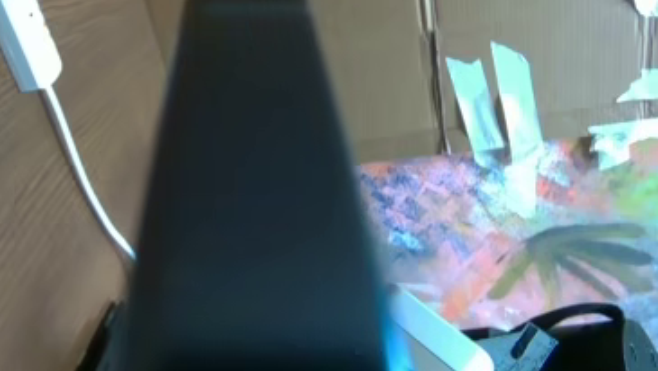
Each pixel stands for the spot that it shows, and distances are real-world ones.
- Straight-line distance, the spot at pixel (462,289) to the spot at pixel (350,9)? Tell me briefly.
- Estimated: 0.59 metres.
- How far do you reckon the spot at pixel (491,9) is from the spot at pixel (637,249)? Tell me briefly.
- It comes to 0.53 metres.
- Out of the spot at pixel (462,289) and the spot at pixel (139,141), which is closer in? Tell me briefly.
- The spot at pixel (139,141) is closer.
